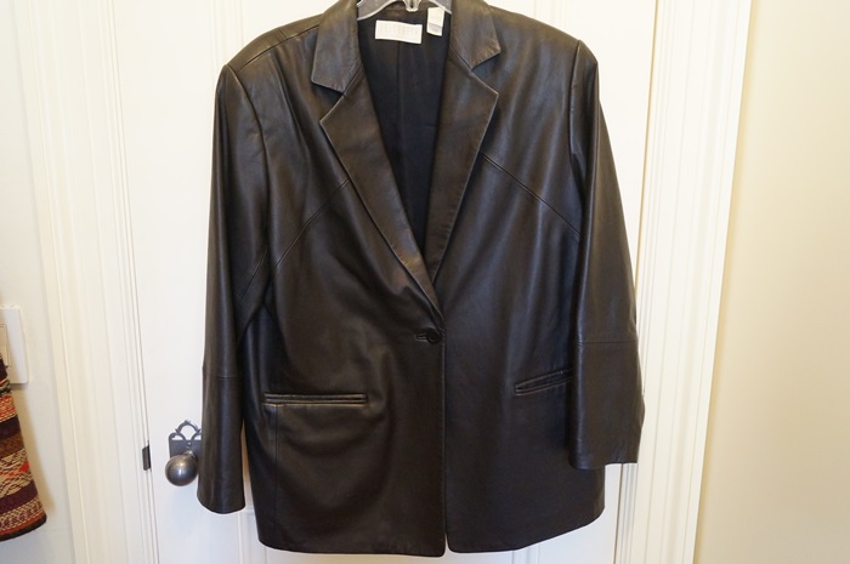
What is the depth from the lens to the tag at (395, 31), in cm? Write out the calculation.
Edges: (375, 29), (421, 34)
True size across the line of sight ~ 6.3 cm
Size in the image = sqrt((421 - 375)**2 + (34 - 29)**2) = 46 px
Focal length ~ 710 px
Distance from the camera = focal length * true size / size in the image = 710 * 6.3 / 46 = 97.2 cm
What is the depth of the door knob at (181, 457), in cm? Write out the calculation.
Edges: (187, 419), (180, 487)
True size across the line of sight ~ 10.3 cm
Size in the image = sqrt((187 - 180)**2 + (487 - 419)**2) = 68 px
Distance from the camera = focal length * true size / size in the image = 710 * 10.3 / 68 = 107.5 cm
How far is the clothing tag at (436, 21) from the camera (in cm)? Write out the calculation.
Edges: (437, 7), (434, 35)
True size across the line of sight ~ 3.9 cm
Size in the image = sqrt((437 - 434)**2 + (35 - 7)**2) = 28 px
Distance from the camera = focal length * true size / size in the image = 710 * 3.9 / 28 = 98.9 cm
